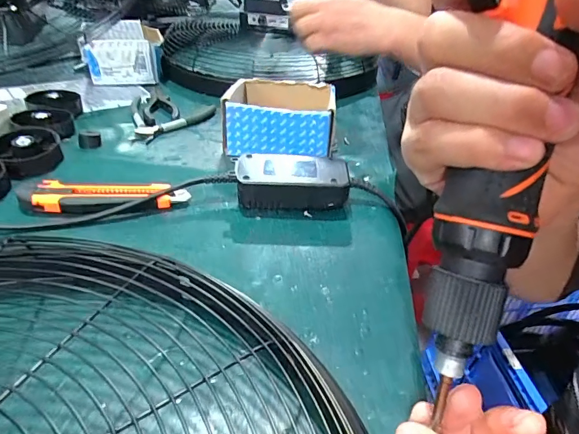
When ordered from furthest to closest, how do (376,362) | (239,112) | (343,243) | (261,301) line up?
(239,112) → (343,243) → (261,301) → (376,362)

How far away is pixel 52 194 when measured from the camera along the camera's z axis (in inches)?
15.78

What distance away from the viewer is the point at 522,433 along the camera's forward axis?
0.506ft

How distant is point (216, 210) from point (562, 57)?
1.113 feet

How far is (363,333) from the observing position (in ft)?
1.025

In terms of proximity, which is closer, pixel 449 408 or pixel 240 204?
pixel 449 408

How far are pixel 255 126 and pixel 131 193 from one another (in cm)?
16.0

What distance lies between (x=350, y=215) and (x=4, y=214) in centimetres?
33.7

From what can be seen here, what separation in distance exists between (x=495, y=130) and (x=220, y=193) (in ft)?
1.081

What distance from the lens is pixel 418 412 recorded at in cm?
18.6

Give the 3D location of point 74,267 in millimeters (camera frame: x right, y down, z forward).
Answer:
(-173, 41, 335)

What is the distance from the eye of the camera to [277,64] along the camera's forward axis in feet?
2.676

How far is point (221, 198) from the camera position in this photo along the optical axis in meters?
0.434

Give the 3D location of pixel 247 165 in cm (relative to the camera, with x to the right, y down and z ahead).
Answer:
(-4.3, -5.4, 42.3)

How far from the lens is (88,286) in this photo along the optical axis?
335 mm

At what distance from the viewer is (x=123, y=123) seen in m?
0.577

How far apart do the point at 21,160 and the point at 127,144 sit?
113 millimetres

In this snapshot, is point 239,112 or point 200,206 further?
point 239,112

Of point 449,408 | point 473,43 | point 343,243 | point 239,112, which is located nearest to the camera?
point 473,43

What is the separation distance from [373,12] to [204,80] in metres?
0.321

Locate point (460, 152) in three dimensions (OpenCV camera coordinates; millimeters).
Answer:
(66, -25, 151)

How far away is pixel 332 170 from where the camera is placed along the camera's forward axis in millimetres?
419

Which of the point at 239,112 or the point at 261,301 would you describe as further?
the point at 239,112
